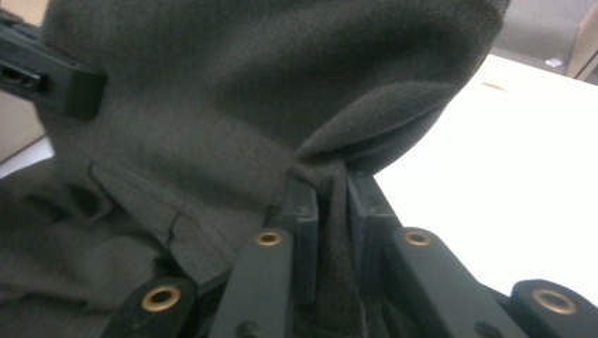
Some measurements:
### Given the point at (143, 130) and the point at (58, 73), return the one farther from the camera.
the point at (143, 130)

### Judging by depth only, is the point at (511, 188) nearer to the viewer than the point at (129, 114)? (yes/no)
no

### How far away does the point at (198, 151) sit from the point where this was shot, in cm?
11.9 centimeters

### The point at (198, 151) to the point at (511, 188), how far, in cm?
25.5 centimeters

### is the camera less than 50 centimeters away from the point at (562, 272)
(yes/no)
yes

